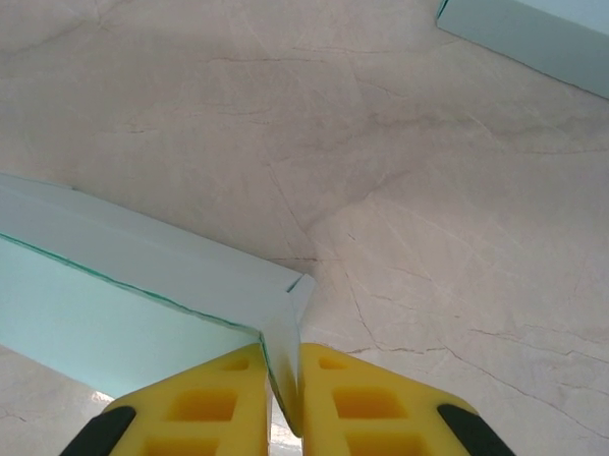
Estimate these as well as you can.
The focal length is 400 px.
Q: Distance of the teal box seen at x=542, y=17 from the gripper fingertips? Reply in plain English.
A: 7.4 inches, roughly.
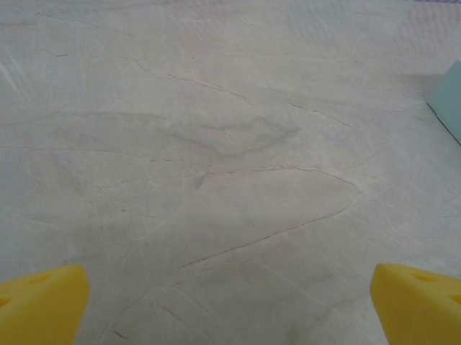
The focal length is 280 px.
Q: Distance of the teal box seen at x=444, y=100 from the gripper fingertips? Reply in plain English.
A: 9.3 inches, roughly.
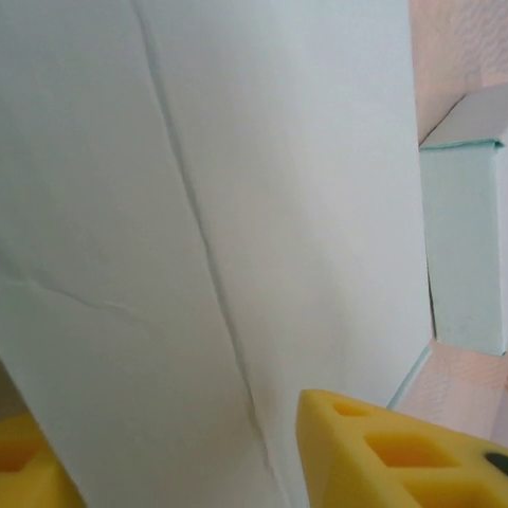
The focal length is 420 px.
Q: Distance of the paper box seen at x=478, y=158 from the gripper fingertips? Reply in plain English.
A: 8.5 inches, roughly.
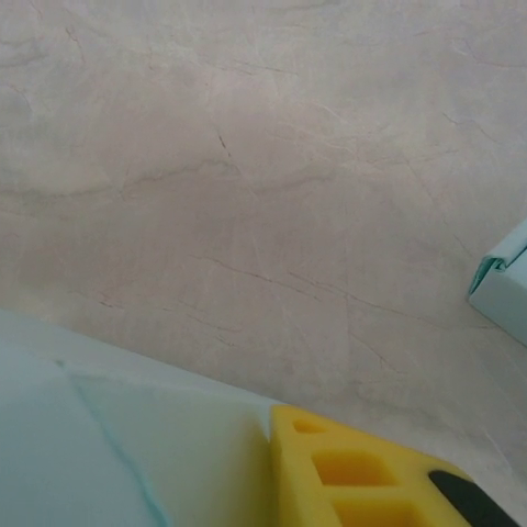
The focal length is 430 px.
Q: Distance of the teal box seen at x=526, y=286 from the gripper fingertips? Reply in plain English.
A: 4.6 inches, roughly.
